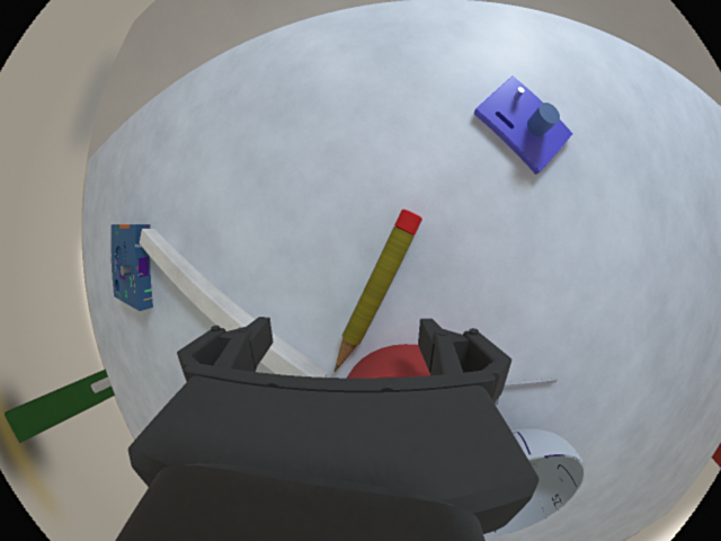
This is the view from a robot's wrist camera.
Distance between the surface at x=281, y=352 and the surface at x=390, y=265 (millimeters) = 113
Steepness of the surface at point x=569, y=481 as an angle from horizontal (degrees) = 84
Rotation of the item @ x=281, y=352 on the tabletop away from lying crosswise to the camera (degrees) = 29
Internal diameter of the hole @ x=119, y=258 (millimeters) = 35
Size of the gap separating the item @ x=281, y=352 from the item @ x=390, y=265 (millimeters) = 10
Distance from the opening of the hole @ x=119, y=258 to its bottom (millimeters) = 4
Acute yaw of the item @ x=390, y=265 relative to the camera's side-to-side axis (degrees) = 65
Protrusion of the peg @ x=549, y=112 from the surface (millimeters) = 24
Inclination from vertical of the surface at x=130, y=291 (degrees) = 90
